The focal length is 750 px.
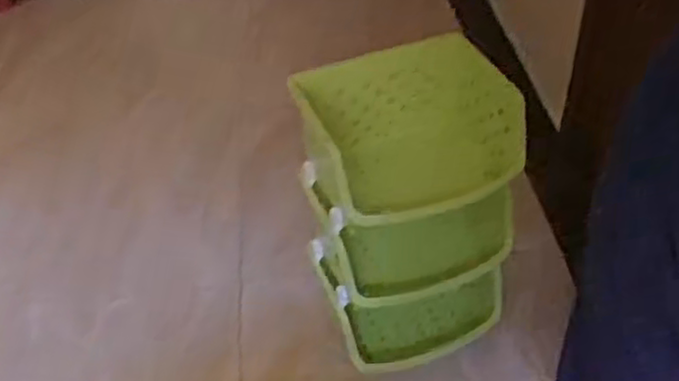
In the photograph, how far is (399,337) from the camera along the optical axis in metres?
1.720

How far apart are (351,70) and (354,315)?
1.752 ft

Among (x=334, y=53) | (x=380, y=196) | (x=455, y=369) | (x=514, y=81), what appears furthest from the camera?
(x=334, y=53)

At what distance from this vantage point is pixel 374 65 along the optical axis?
4.778ft

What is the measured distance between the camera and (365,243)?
1465 millimetres

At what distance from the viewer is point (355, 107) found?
148.6 centimetres

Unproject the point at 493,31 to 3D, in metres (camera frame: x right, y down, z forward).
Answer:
(0.277, -0.286, 1.343)

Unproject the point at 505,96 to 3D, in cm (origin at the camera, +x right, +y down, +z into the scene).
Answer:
(31.2, -17.7, 140.2)

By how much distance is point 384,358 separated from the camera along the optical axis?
1745 millimetres

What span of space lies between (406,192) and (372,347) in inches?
15.64

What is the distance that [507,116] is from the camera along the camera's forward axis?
1.413 meters

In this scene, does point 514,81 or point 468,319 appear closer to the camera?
point 514,81

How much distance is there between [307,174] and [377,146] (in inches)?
6.09

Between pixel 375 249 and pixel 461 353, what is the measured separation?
44.6 cm

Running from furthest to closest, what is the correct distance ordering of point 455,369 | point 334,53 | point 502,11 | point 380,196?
point 334,53
point 455,369
point 380,196
point 502,11

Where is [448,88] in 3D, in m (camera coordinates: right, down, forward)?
(0.217, -0.203, 1.484)

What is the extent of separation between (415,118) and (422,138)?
44 millimetres

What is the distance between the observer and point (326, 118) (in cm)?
147.5

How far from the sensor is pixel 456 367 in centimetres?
177.7

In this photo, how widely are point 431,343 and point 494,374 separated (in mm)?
163

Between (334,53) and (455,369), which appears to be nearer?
(455,369)

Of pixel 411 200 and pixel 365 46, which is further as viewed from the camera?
pixel 365 46

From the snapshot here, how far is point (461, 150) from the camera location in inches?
59.14
